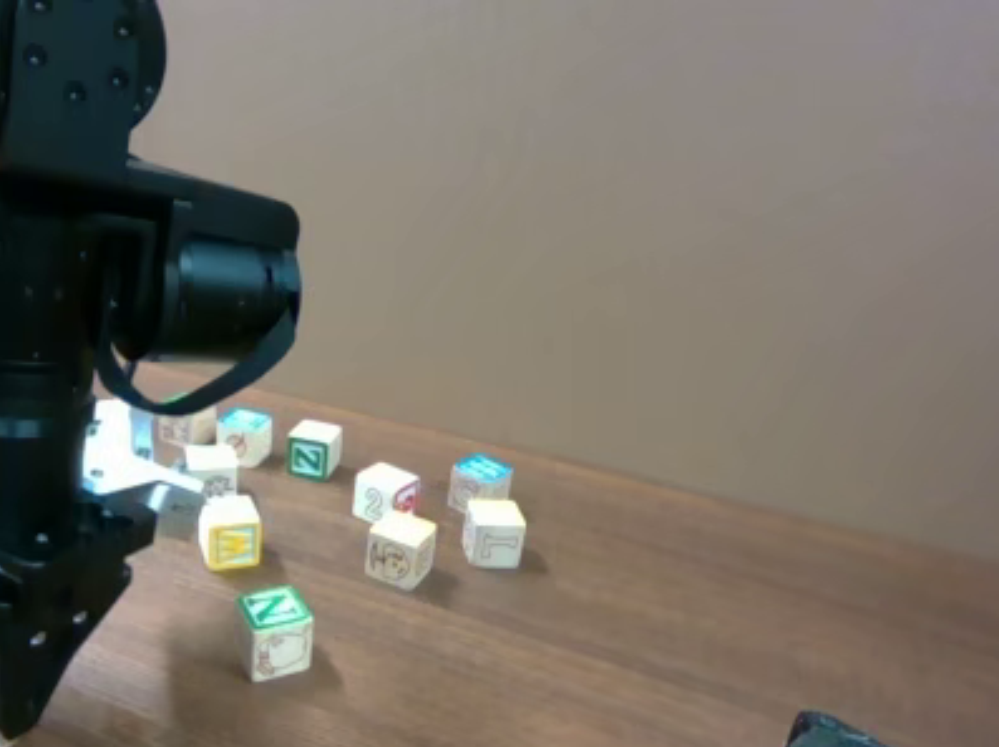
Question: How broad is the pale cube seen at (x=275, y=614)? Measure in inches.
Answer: 1.3 in

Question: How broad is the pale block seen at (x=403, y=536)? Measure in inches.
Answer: 1.5 in

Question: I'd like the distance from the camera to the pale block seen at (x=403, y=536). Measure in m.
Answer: 0.454 m

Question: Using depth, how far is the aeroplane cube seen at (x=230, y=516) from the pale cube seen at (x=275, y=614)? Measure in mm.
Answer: 94 mm

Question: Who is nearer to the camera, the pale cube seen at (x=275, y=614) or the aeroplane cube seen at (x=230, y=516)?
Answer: the pale cube

